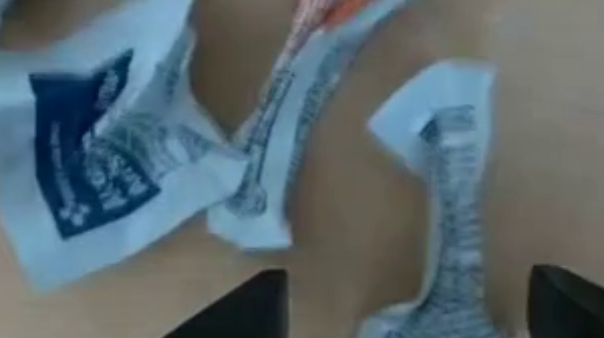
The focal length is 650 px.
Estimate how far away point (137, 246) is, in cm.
11.0
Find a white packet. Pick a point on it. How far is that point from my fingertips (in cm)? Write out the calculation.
Where the fingertips would meet: at (407, 291), depth ≈ 10.9 cm
White packet: at (113, 159), depth ≈ 10.4 cm
Ahead = object depth − fingertip depth = 10.4 − 10.9 = -0.5 cm
Right of the fingertips ≈ -4.7 cm
Down from the fingertips ≈ -2.2 cm
Total distance = √(ahead² + right² + down²) = √((-0.5)² + (-4.7)² + (-2.2)²) = 5.2 cm
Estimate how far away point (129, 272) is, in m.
0.117
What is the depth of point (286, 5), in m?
0.106
